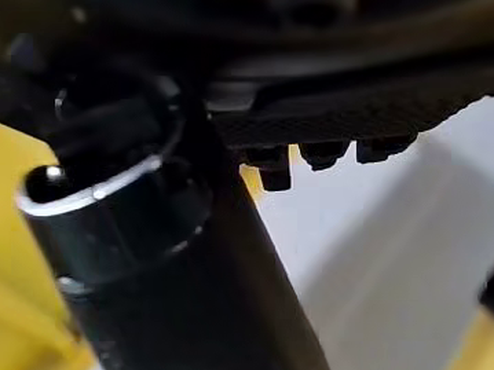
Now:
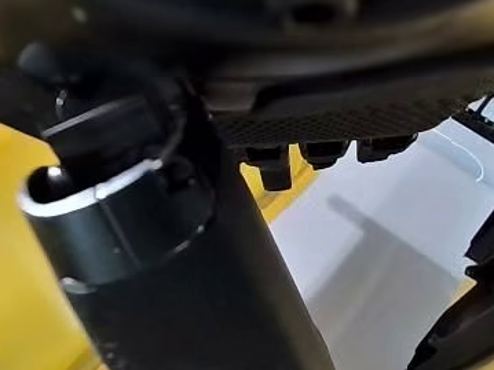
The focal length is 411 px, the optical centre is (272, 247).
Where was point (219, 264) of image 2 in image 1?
on the gripper
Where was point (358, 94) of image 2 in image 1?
on the gripper
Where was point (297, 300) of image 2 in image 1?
on the gripper
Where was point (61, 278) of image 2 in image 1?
on the gripper
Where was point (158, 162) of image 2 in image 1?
on the gripper
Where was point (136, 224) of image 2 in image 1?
on the gripper
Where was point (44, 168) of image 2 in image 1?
on the gripper
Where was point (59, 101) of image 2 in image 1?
on the gripper
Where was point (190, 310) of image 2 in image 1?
on the gripper
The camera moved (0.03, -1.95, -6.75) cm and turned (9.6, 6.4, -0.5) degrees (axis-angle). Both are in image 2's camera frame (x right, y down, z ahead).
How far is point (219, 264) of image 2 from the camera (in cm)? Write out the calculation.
Same point in image 1: it moves with the camera, so can't triangulate
Depth by eye ≈ 5.5 cm
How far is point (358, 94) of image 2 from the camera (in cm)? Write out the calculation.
Same point in image 1: it moves with the camera, so can't triangulate
Depth by eye ≈ 5.9 cm
